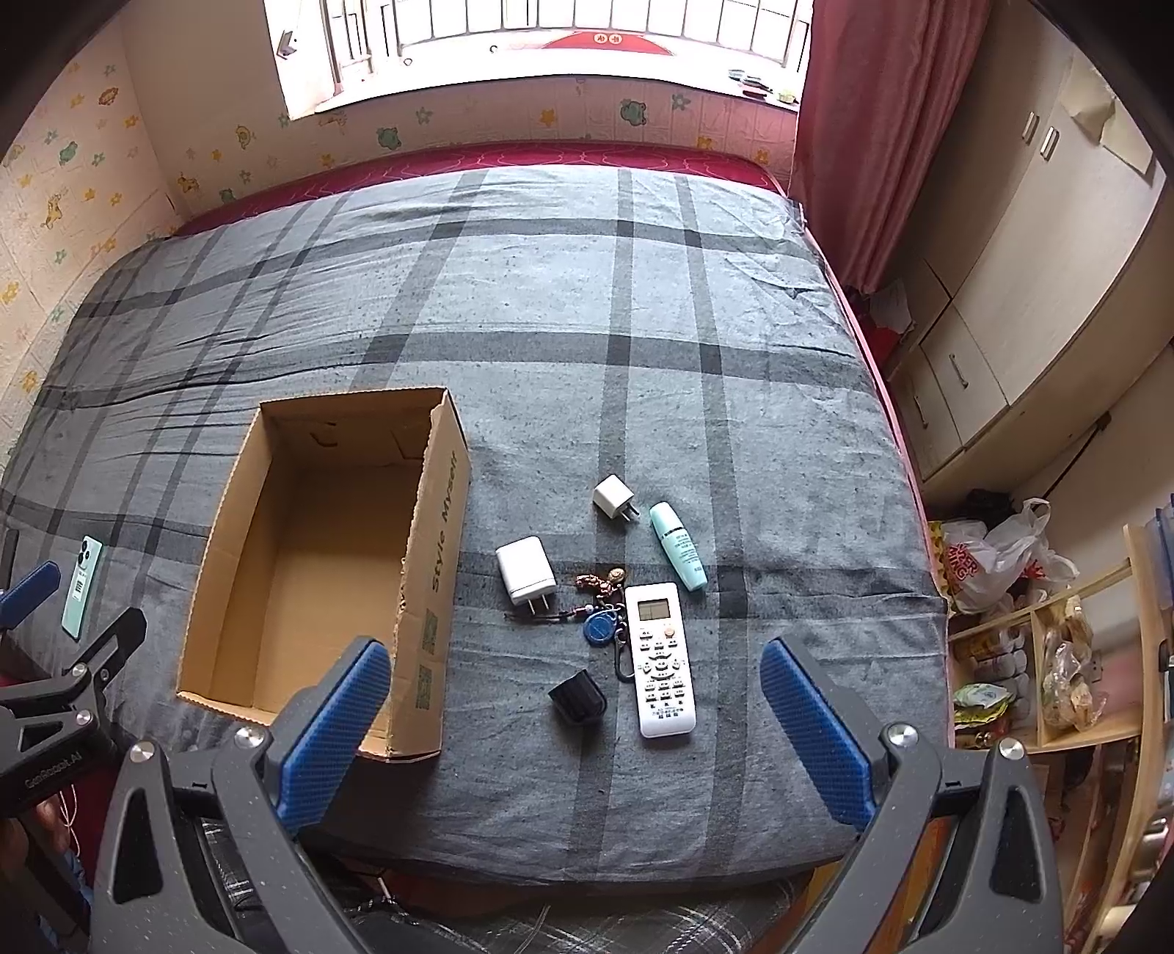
Treating the picture as a map oriented with south at the top, which is further south: the remote at 666,710 or the small charger at 523,564?

the small charger

Is the strip of image to the left of the cardboard box at 336,531 wider than the strip to its right?

no

Of two statements, 'the cardboard box at 336,531 is left of the centre' and 'the cardboard box at 336,531 is right of the centre', which is true, the second or the first?

the first

